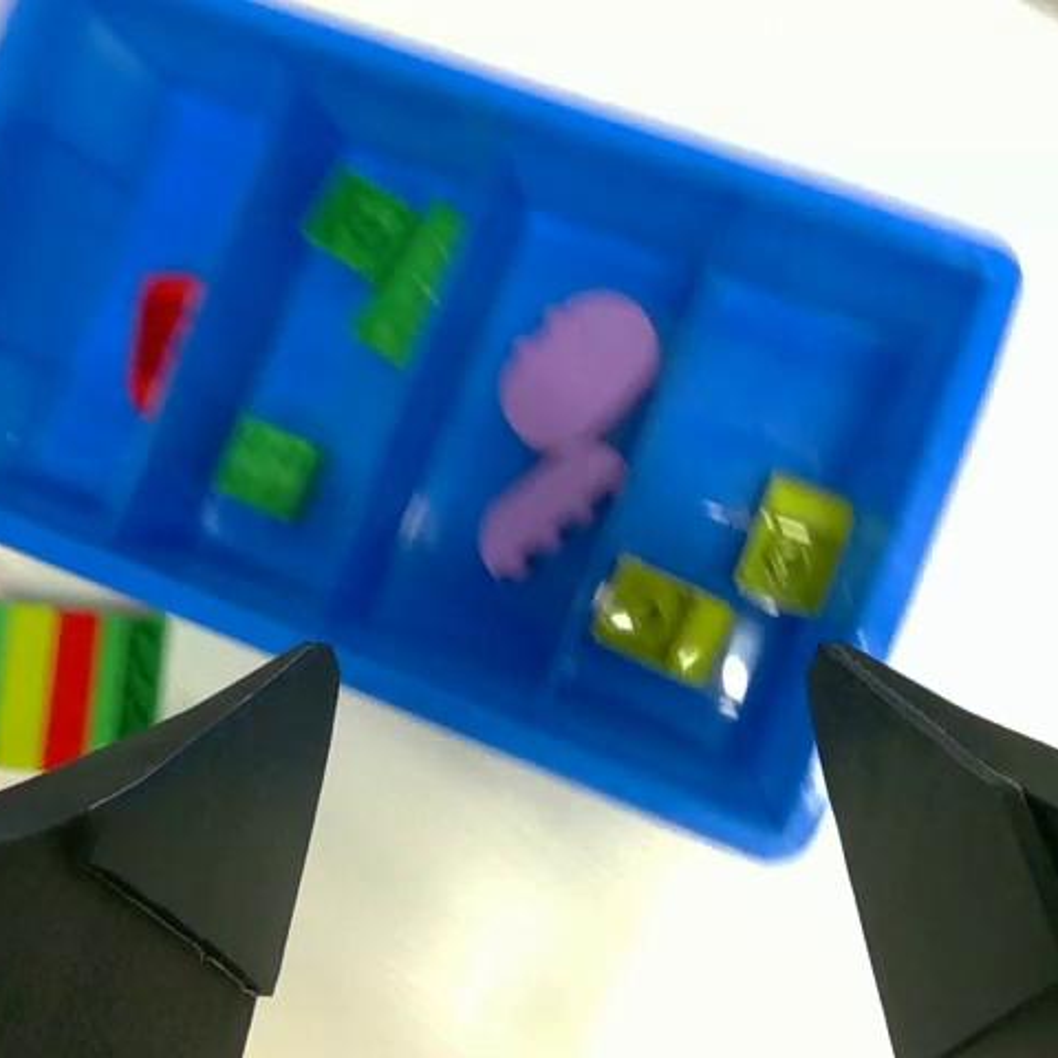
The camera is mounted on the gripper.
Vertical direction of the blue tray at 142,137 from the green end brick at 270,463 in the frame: up
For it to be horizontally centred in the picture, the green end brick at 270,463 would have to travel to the right.
